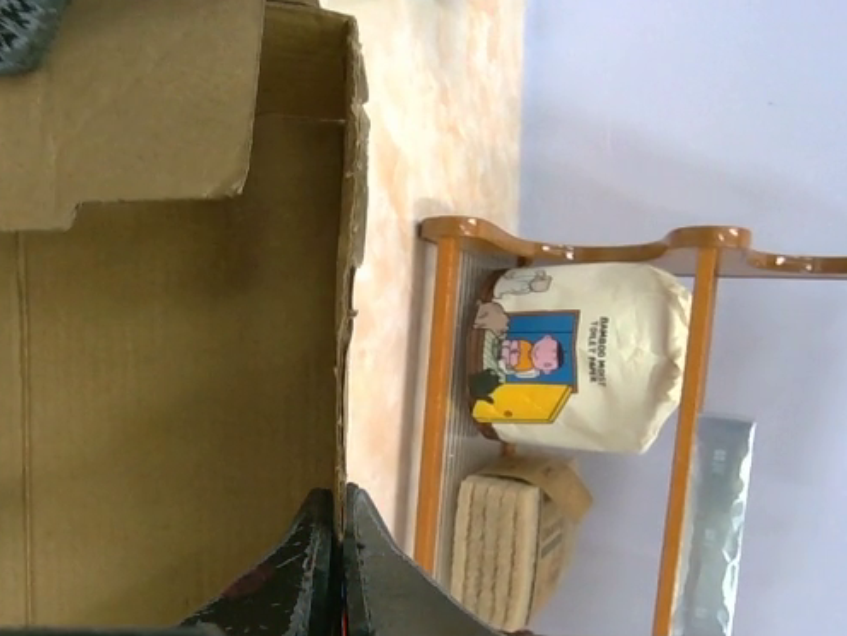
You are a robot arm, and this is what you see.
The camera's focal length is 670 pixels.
need width of the bag at (x=574, y=346)
I need it in mm.

127 mm

Can you estimate how far the bag at (x=574, y=346) is from the box at (x=81, y=264) (mm)?

310 mm

For the bag at (x=574, y=346) and the box at (x=81, y=264), whose distance to the camera is larger?

the bag

